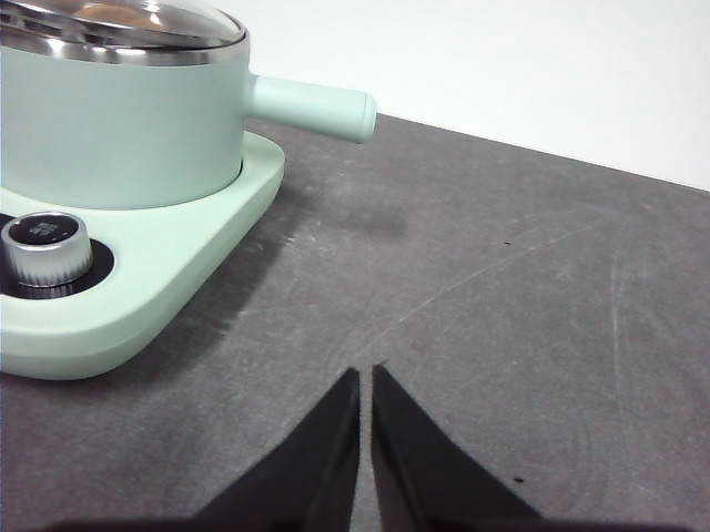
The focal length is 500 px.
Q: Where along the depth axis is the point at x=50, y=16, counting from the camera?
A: 226 mm.
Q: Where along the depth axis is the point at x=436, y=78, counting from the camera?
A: 675 mm.
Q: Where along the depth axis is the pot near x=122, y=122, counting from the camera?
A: 254 mm.
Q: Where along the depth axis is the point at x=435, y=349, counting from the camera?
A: 319 mm.
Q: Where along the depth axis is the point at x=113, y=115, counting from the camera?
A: 251 mm.
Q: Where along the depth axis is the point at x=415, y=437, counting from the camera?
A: 87 mm.
